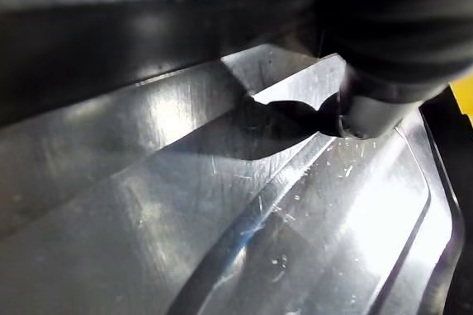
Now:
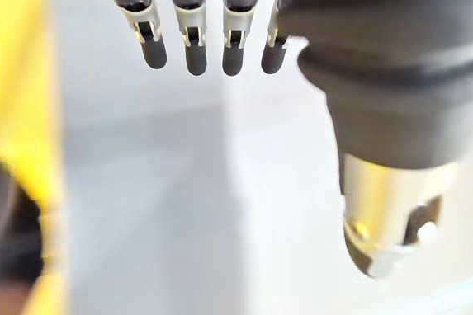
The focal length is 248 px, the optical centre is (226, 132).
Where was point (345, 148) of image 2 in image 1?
on the gripper
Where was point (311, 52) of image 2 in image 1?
on the gripper
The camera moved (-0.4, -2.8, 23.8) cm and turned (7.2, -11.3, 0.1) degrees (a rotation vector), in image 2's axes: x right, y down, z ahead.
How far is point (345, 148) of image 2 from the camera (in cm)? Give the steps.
Same point in image 1: it moves with the camera, so can't triangulate
Estimated depth ≈ 8.3 cm
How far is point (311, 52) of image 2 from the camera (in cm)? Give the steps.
Same point in image 1: it moves with the camera, so can't triangulate
Estimated depth ≈ 7.4 cm
